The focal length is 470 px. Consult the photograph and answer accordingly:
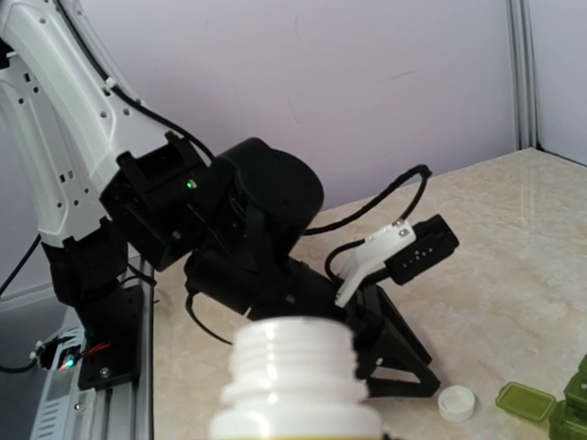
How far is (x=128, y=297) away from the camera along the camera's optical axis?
0.625 meters

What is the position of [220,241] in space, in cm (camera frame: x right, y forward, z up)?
(-4.5, 30.3, -1.4)

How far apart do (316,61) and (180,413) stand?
1.814ft

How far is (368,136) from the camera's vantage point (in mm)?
792

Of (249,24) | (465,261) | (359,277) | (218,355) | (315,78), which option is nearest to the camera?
(359,277)

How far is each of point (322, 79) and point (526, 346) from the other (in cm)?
51.3

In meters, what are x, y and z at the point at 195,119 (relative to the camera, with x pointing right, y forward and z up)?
(-0.144, 0.708, 0.156)

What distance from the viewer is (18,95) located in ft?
1.271

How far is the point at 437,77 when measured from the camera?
2.582ft

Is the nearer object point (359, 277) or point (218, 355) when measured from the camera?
point (359, 277)

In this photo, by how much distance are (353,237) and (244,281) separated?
0.364 meters

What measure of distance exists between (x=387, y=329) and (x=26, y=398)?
0.413 meters

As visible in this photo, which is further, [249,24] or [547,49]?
[547,49]

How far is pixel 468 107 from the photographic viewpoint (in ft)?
2.706

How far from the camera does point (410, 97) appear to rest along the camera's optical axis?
2.583ft

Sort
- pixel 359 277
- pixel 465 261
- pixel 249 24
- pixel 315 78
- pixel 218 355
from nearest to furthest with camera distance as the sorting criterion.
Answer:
pixel 359 277 < pixel 218 355 < pixel 465 261 < pixel 249 24 < pixel 315 78

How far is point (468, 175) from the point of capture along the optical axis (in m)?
0.766

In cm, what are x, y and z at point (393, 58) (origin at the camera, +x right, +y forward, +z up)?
(17.5, 75.3, 27.2)

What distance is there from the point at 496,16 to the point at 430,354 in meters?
0.663

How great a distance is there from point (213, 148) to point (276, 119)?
4.36 inches

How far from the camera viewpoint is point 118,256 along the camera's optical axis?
1.633 ft

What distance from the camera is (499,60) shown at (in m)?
0.809

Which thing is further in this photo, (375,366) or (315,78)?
(315,78)
